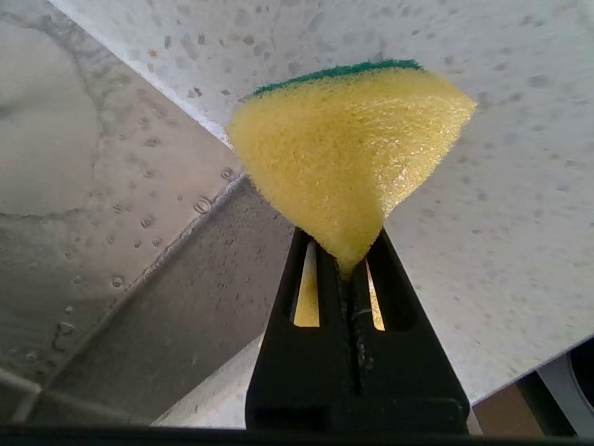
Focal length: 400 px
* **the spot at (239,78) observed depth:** 11.6 cm.
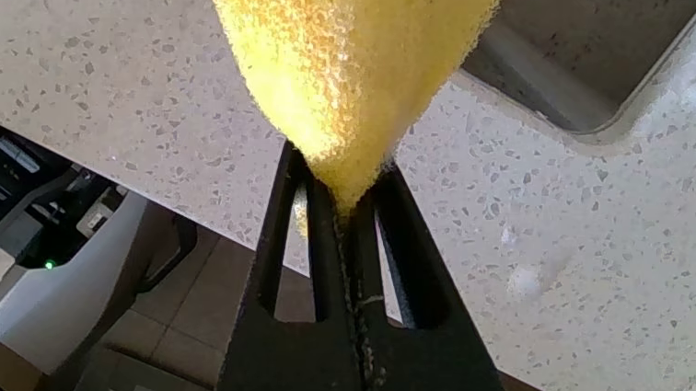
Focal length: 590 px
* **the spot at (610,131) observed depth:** 23.9 cm.
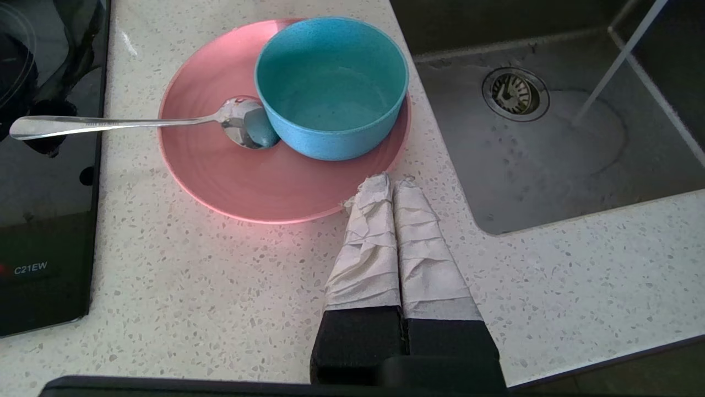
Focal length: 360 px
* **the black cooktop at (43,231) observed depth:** 27.1 cm.
